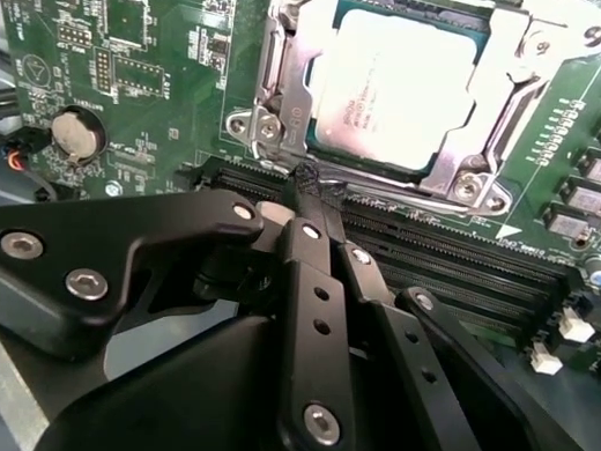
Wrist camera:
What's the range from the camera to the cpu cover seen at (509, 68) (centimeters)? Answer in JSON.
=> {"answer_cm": 13.3}
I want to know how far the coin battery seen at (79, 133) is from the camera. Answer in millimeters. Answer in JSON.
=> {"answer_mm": 178}
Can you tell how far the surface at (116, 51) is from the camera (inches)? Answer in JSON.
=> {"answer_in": 6.3}
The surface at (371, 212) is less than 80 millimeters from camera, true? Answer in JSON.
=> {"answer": false}
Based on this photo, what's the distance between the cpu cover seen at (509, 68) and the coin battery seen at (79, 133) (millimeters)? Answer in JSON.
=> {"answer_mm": 154}
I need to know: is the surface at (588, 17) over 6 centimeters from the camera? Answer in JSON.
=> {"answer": true}
